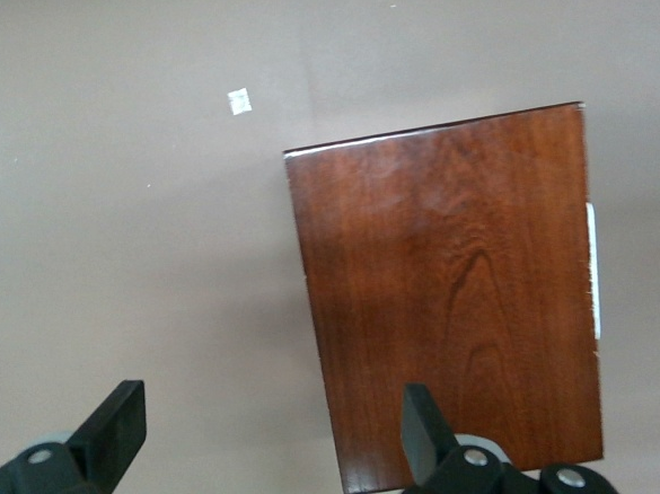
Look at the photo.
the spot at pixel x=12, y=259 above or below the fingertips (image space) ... above
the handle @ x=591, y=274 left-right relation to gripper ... right
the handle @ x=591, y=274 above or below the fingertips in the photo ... above
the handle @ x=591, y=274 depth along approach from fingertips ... 0.23 meters
